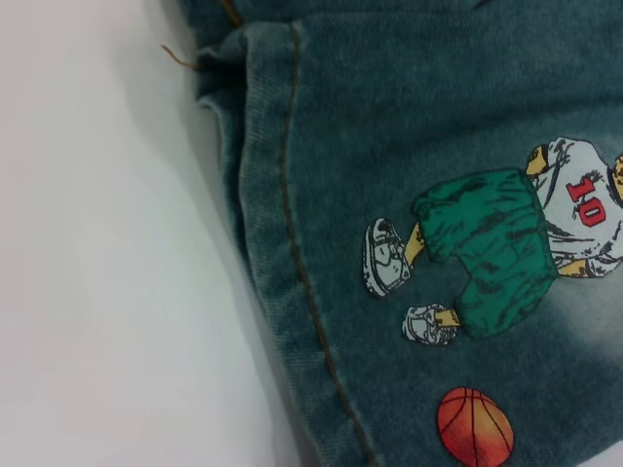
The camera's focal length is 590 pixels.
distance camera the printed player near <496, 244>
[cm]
Approximately 22 cm.
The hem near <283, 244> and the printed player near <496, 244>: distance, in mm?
That's roughly 90 mm.
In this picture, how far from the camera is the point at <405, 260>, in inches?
Roughly 8 in.
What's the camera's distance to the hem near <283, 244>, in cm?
It's 17 cm away.
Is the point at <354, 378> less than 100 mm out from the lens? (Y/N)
N
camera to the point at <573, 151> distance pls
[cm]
I'd estimate 25 cm.
